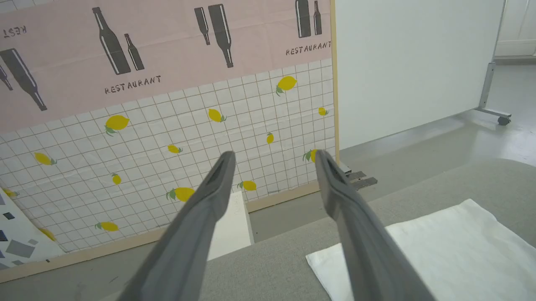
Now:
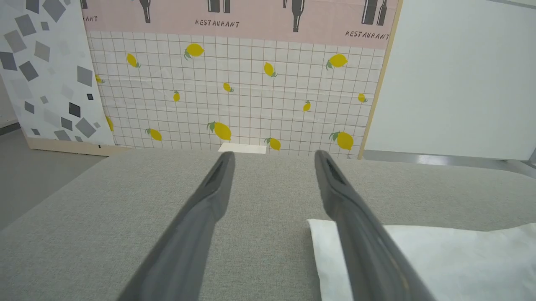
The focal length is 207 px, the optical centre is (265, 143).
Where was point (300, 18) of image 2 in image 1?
[231, 51]
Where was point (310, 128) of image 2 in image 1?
[281, 157]
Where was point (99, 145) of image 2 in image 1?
[46, 260]
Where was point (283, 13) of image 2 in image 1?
[210, 51]
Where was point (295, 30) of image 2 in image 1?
[229, 65]
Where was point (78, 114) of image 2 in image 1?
[3, 238]
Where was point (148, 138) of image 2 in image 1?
[102, 232]
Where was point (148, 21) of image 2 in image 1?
[44, 109]
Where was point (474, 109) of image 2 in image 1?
[423, 80]
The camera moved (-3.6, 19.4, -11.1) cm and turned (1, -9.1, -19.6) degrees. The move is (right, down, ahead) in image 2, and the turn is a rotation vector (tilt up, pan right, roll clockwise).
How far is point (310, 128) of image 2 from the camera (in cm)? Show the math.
Same point in image 1: (281, 157)
Lens distortion: small
Without the rotation = (281, 157) rotated by (-1, 9.1, 19.6) degrees = (308, 171)
Shift in y = 171 − 128 = 43 px
Pixels from centre = 171 − 143 = 28 px
Depth = (focal length × move down − pixels from centre × move ahead) ÷ shift = (207 × 19.4 − 28 × (-11.1)) ÷ 43 = (4015.8 − (-310.8)) ÷ 43 = 4326.6 ÷ 43 = 100.6 cm
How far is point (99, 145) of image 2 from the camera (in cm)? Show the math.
Same point in image 1: (46, 260)
Lens distortion: too large to triangulate
Depth ≈ 110.3 cm
